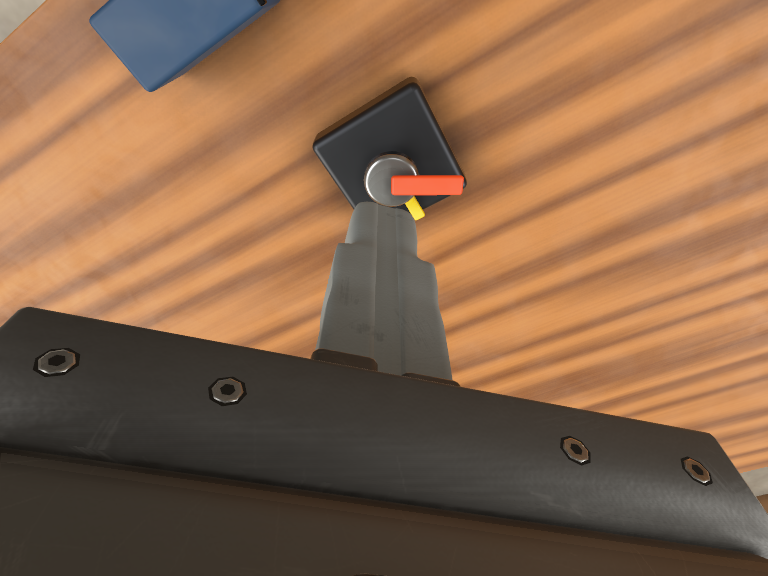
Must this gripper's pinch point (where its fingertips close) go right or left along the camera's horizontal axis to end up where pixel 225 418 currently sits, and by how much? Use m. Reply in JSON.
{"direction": "left", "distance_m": 0.018}

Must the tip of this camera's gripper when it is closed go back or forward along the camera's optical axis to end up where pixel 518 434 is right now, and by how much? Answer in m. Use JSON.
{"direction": "back", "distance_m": 0.086}

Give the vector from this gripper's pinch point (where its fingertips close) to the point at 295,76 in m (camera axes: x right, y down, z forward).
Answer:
(-0.067, -0.144, 0.192)

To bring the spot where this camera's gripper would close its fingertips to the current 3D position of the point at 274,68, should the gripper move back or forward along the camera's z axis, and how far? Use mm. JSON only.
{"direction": "forward", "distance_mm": 189}

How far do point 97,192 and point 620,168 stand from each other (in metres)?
0.46

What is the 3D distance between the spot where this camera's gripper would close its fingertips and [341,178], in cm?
22.3

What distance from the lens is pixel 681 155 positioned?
0.38 metres

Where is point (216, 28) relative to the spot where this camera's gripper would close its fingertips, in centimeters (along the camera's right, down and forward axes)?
(-10.1, -14.0, 12.1)

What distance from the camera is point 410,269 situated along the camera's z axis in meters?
0.12

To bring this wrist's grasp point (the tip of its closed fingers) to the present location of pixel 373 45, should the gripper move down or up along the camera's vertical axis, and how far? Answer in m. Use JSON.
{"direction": "up", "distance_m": 0.161}

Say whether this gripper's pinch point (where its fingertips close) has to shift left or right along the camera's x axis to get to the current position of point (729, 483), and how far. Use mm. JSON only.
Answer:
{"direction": "right", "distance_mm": 55}

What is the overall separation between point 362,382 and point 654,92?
15.46 inches

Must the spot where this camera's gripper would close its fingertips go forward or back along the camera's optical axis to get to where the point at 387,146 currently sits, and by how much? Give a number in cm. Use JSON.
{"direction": "forward", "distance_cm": 19.4}

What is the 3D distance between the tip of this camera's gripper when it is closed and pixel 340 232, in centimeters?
27.8

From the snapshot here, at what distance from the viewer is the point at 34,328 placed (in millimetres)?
58

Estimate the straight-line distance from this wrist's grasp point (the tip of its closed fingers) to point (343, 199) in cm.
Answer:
26.3

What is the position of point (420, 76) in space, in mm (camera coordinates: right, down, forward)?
(28, -163, 343)

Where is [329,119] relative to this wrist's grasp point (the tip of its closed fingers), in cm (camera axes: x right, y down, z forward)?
(-4.3, -11.8, 21.1)

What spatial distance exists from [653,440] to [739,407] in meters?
0.66

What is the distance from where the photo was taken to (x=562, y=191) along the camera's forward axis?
398mm
